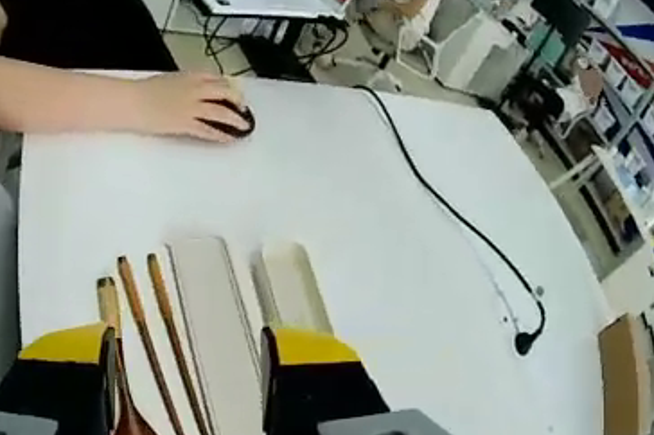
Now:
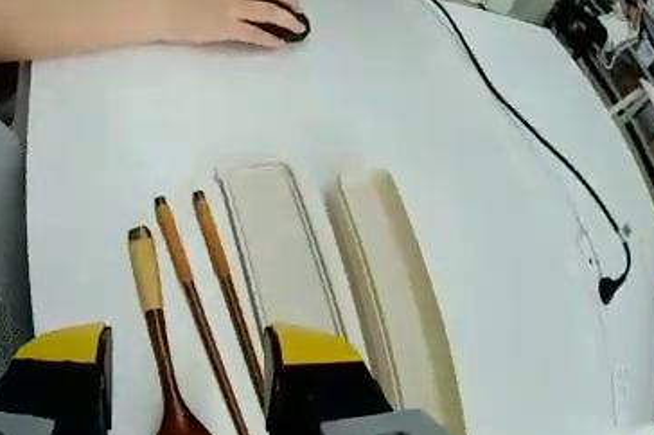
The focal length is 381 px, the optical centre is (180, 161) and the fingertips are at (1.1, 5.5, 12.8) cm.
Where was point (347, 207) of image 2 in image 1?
[267, 275]
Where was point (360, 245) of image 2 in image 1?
[275, 306]
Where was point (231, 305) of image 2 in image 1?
[173, 342]
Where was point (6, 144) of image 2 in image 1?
[1, 204]
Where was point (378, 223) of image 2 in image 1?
[292, 289]
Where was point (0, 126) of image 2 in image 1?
out of view
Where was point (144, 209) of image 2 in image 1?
[110, 264]
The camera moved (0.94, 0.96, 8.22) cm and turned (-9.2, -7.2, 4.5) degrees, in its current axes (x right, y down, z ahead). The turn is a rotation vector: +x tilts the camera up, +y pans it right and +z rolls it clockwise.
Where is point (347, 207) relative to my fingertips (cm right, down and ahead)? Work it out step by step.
Same point in image 1: (267, 275)
Lens distortion: too large to triangulate
Estimated depth: about 25.6 cm
Right of the camera: about 12.1 cm
Down from the camera: about 3.4 cm
Offset = (right, down, depth) - fingertips = (12.1, 3.4, 25.6) - (1.1, 5.5, 12.8) = (11.0, -2.1, 12.8) cm
Would closing now pinch that exact spot? no
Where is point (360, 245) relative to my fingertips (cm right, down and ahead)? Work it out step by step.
Same point in image 1: (275, 306)
Lens distortion: too large to triangulate
Estimated depth: about 24.0 cm
Right of the camera: about 12.5 cm
Down from the camera: about 5.9 cm
Offset = (right, down, depth) - fingertips = (12.5, 5.9, 24.0) - (1.1, 5.5, 12.8) = (11.4, 0.4, 11.2) cm
Would closing now pinch that exact spot? no
